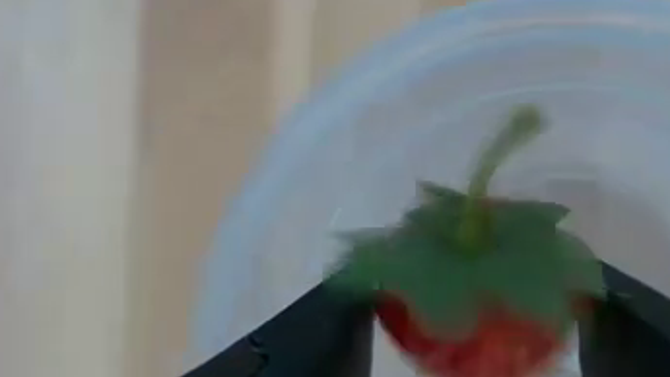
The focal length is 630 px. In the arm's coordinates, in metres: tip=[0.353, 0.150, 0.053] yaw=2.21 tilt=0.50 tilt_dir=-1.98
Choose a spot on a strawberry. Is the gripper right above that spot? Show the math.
Strawberry: at (470, 315)
Where the gripper would land: (479, 288)
Error right in the image ≈ 0.002 m
Error up in the image ≈ -0.002 m
Image right, in the arm's axes = (cos(yaw), sin(yaw)) = (cos(2.21), sin(2.21)) = (-0.597, 0.803)
Image up, in the arm's axes = (-sin(yaw), cos(yaw)) = (-0.803, -0.597)
Move = error right * image right + error up * image up = 0.002 * (-0.597, 0.803) + (-0.002) * (-0.803, -0.597) = (0.000, 0.003) m
Goal = tip + move = (0.353, 0.150) + (0.000, 0.003) = (0.353, 0.153) m
Length of the move = sqrt(0.000^2 + 0.003^2) = 0.003 m
Lined up (within 0.02 m)? 0.003 < 0.02, so yes
